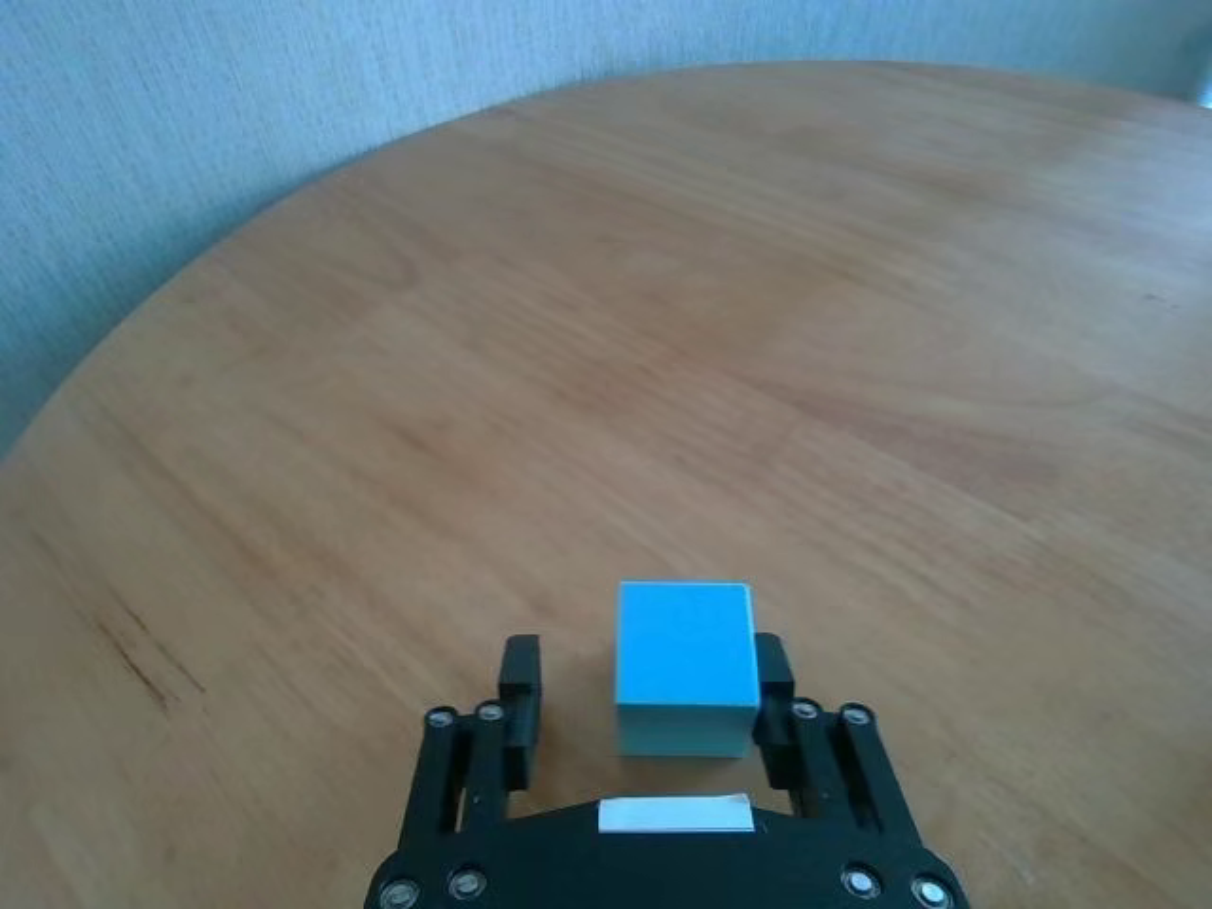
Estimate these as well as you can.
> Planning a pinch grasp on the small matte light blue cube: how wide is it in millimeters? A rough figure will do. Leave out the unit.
30
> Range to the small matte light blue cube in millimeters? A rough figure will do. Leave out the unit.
159
